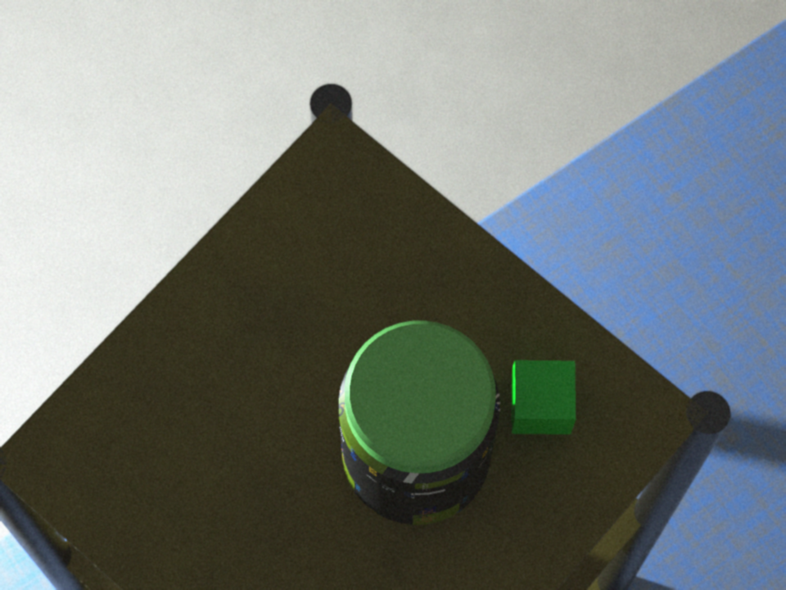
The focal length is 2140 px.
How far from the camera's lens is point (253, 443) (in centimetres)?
96.0

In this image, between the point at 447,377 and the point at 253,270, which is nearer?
the point at 447,377

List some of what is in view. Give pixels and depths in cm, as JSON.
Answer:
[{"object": "jar", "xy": [418, 422], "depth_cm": 85.4}]

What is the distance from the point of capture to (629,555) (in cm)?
123.5

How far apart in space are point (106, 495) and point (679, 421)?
0.849ft

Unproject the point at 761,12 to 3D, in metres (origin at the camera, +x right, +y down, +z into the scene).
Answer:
(0.377, -0.289, 2.194)

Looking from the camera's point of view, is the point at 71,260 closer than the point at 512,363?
No

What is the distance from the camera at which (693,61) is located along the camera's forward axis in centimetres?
217.7

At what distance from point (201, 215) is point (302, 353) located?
1164 mm

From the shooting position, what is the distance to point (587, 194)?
4.774 feet

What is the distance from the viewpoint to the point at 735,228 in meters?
1.448

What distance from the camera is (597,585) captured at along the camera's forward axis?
1.363 m

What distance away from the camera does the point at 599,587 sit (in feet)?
4.463

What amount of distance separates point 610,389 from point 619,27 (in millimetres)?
1266

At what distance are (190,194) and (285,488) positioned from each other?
1.200 m

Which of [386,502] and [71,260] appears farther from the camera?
[71,260]

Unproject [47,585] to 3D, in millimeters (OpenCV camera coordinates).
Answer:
(-221, 186, 1371)

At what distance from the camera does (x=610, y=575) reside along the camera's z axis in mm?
1309
